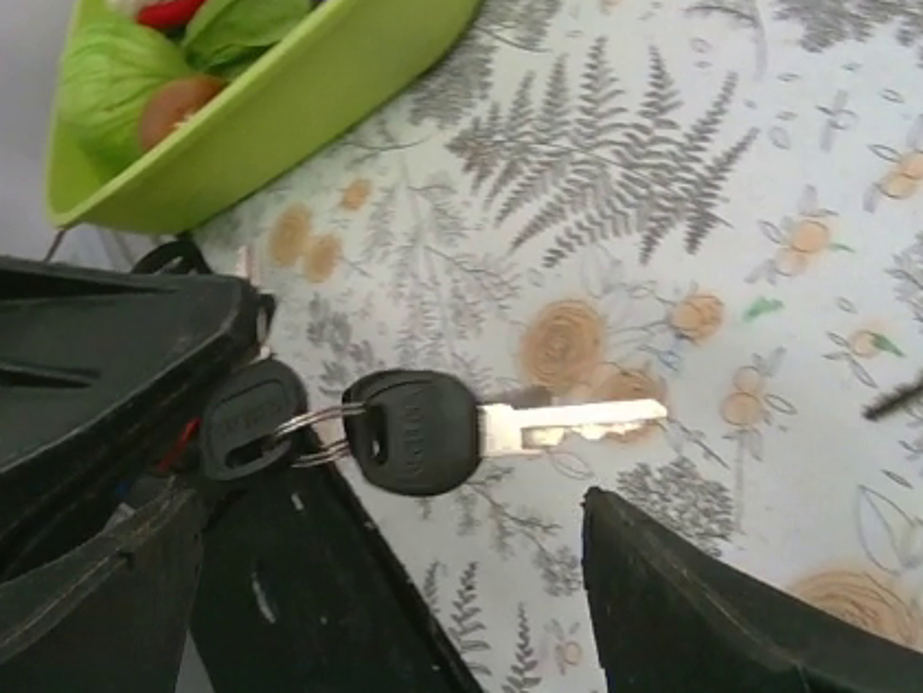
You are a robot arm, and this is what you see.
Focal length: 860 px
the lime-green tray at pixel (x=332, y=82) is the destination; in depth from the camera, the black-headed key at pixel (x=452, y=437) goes farther
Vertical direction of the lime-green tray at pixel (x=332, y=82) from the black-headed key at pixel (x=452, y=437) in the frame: up
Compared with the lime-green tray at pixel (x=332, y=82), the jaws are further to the right in the image.
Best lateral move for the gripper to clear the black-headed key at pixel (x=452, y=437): left.
